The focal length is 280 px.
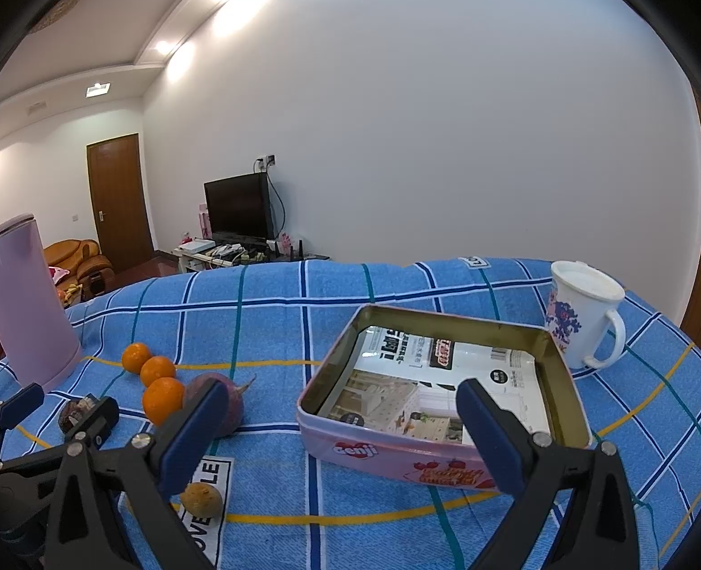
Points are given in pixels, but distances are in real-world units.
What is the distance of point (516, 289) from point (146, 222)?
4.745 m

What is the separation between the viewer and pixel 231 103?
1684 millimetres

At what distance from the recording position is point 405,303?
0.312 meters

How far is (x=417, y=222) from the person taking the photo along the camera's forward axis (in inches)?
50.47

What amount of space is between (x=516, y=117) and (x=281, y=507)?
4.329 ft

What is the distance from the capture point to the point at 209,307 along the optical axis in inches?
11.92

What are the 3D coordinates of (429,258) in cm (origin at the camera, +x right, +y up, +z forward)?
(38.6, 13.3, 130.8)

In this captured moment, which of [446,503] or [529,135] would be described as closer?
[446,503]

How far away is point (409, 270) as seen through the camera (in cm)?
34.1

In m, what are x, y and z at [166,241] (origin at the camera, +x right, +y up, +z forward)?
(-2.592, 0.668, 3.263)

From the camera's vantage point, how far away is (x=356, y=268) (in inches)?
13.55

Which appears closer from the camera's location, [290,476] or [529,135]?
[290,476]

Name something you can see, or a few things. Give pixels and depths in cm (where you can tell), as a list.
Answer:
- white mug [579,310]
- oranges [163,400]: 17.0 cm
- pink tin box [444,459]: 12.8 cm

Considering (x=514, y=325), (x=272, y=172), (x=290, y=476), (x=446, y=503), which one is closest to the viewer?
(x=446, y=503)

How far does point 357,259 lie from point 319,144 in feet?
2.312

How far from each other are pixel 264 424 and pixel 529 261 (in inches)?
16.02

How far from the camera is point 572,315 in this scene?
21.2cm

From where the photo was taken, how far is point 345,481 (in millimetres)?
148
